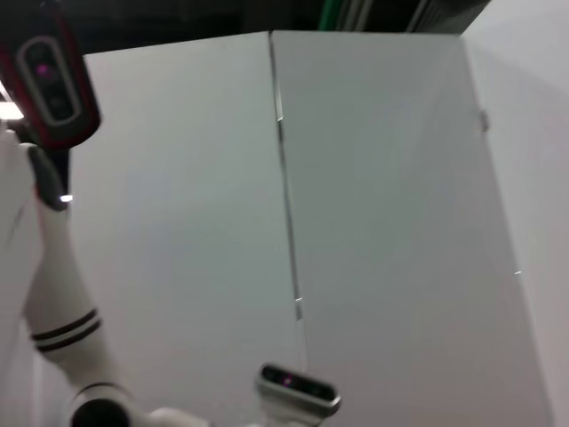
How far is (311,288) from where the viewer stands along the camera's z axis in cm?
89.8

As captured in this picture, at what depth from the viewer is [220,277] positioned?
0.911 m

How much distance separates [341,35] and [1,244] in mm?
864

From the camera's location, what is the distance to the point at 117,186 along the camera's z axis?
972 millimetres

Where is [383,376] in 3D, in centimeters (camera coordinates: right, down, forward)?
(14.7, 25.4, 85.6)

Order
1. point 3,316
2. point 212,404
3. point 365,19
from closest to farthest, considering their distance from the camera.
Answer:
point 3,316 < point 212,404 < point 365,19

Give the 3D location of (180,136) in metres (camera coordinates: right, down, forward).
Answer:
(-0.205, -0.147, 0.999)

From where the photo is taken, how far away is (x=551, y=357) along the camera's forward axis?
0.882 metres

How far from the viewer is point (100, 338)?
0.579 m

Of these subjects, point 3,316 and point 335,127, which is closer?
point 3,316

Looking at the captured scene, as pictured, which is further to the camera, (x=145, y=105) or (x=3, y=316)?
(x=145, y=105)

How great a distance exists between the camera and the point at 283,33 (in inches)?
41.96

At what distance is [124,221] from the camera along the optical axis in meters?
0.953

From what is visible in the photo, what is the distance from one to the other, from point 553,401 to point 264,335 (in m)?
0.475

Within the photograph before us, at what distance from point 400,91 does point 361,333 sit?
474 mm

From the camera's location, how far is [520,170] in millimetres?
939

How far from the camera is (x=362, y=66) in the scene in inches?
41.55

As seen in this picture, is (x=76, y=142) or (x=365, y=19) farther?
(x=365, y=19)

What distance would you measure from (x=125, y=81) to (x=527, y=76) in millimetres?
723

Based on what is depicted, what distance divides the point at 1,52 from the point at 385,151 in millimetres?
783

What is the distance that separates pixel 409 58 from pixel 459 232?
1.202ft

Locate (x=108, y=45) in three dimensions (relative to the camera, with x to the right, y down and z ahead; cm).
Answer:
(-122.8, -114.4, 365.3)

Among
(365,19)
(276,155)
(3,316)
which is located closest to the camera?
(3,316)
